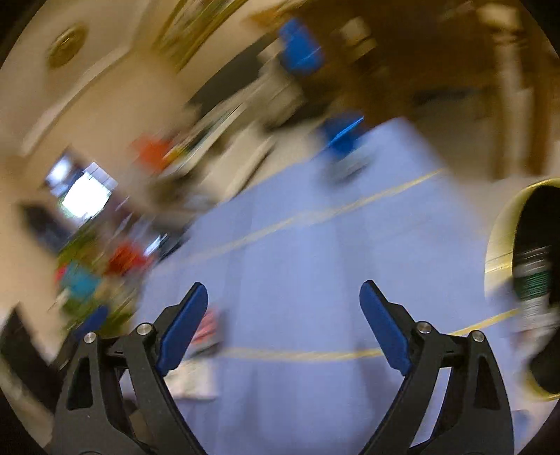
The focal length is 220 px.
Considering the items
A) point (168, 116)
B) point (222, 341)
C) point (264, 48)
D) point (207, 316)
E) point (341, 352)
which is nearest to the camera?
point (341, 352)

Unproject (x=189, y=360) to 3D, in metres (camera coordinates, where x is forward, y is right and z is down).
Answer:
(0.230, -0.125, 0.183)

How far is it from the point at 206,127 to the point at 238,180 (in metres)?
0.482

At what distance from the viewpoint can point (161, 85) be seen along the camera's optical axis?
2.748 meters

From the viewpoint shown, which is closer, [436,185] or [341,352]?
[341,352]

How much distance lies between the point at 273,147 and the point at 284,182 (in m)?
1.381

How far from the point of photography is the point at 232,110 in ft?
4.839

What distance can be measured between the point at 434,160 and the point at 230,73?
8.452 feet

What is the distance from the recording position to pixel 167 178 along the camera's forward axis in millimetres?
1332

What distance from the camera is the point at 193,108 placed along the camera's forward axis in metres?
2.770

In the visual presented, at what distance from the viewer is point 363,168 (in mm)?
266

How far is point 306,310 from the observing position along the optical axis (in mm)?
197

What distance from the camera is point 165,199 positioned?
2.066 m

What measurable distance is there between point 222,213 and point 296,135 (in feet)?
4.264

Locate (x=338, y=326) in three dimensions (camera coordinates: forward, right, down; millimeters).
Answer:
(169, 49, 88)

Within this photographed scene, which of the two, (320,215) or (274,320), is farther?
(320,215)

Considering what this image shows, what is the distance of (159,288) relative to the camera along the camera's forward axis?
0.397 m

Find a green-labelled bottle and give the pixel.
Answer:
(534, 277)
